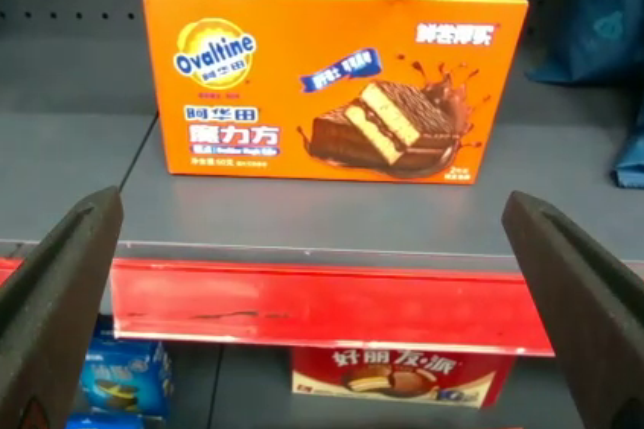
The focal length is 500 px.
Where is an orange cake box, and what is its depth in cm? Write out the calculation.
Position in the image: (332, 76)
Endpoints: (153, 70), (505, 82)
Size in pixels = √((505 − 153)² + (82 − 70)²) = 352 px
True size ≈ 21.0 cm
Depth = focal length × true size ÷ size in pixels = 500 × 21.0 ÷ 352 = 29.8 cm
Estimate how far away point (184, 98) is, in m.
0.307
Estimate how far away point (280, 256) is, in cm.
28.0
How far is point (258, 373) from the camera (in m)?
0.723
